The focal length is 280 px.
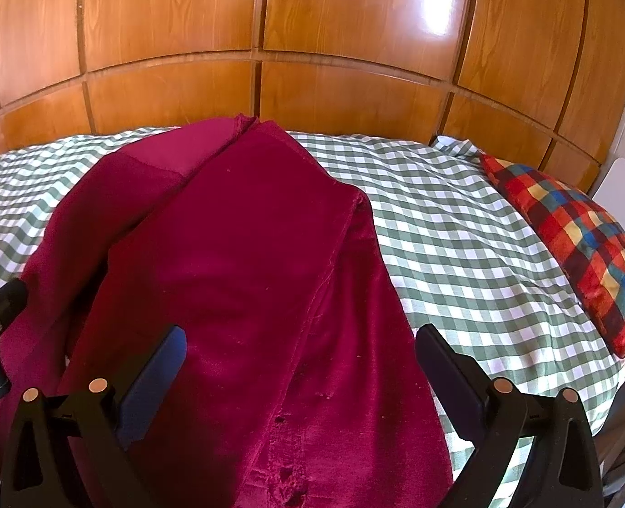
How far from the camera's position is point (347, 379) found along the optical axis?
165mm

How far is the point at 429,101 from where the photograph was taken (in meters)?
0.479

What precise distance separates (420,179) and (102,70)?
651 mm

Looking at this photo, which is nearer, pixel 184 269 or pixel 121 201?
pixel 184 269

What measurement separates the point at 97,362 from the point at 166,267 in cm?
7.8

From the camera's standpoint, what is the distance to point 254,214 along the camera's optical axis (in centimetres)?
23.7

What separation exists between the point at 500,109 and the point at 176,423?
74.5 centimetres

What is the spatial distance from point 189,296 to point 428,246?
0.804ft

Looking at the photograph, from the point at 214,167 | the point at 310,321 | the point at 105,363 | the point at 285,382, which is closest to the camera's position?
the point at 105,363

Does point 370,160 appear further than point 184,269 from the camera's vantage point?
Yes

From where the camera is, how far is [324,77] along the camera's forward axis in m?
0.445

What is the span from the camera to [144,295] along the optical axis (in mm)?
144

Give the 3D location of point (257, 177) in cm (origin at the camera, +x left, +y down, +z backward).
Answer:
(5.6, -7.8, -27.7)

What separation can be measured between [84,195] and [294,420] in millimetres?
240

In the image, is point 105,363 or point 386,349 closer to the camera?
point 105,363

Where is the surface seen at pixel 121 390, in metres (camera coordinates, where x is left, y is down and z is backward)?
(0.055, 0.040, -0.060)

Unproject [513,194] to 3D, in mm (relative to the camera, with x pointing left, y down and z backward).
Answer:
(-337, -97, -373)

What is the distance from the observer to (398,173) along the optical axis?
399 millimetres

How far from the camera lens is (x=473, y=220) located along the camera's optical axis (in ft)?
1.128

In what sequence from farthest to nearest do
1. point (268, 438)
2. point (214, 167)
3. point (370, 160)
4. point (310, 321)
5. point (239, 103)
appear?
1. point (239, 103)
2. point (370, 160)
3. point (214, 167)
4. point (310, 321)
5. point (268, 438)

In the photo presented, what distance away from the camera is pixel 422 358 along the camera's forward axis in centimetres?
10.0

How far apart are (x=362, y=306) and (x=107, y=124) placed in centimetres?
63.8

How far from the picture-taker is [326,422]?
0.142m
